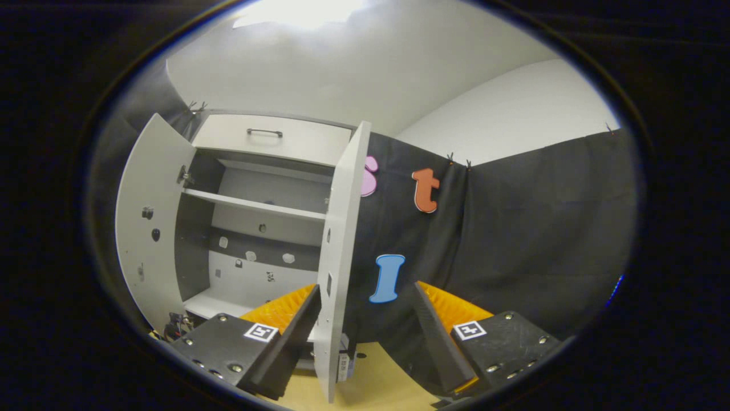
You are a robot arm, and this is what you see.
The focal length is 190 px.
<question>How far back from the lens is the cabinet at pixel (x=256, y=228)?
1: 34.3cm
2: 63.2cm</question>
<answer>2</answer>
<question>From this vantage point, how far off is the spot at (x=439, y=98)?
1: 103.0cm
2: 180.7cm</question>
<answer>2</answer>
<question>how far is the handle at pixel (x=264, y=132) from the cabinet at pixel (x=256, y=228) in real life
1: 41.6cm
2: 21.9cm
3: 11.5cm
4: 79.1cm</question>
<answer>1</answer>
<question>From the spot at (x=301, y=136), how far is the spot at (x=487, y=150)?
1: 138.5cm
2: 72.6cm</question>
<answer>1</answer>
